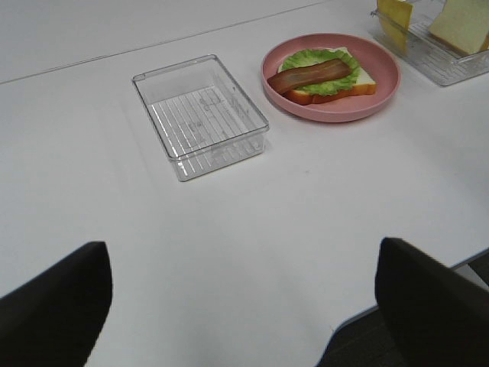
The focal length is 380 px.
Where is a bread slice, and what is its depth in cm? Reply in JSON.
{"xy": [461, 26], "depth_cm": 62.7}
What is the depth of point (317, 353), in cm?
33.8
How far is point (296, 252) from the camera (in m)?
0.404
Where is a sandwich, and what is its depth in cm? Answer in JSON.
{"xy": [313, 76], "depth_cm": 56.2}
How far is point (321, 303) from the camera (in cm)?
36.7
